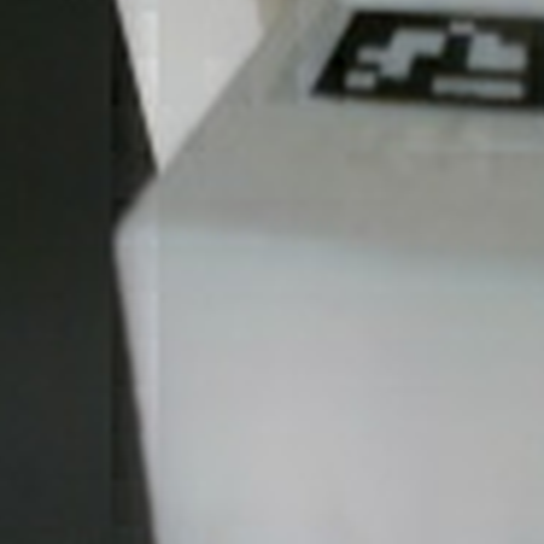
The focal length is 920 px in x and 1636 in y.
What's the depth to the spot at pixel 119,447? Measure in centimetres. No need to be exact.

21

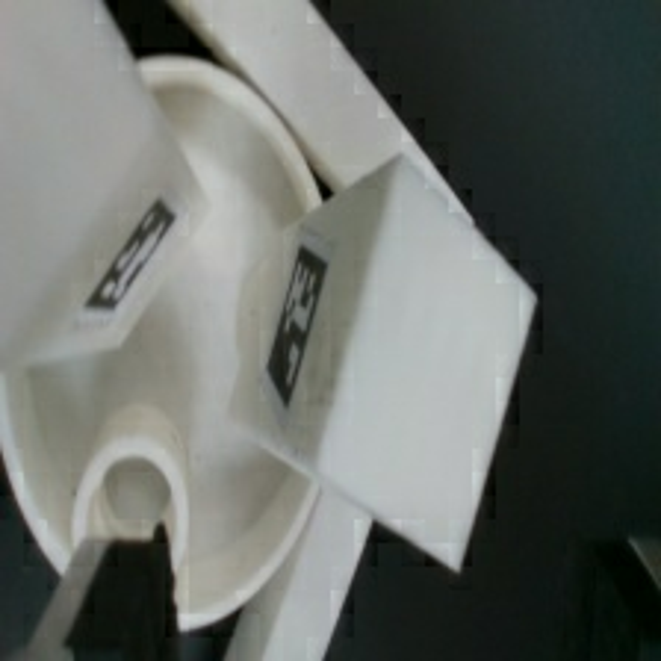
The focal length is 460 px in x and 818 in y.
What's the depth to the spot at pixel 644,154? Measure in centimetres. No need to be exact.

22

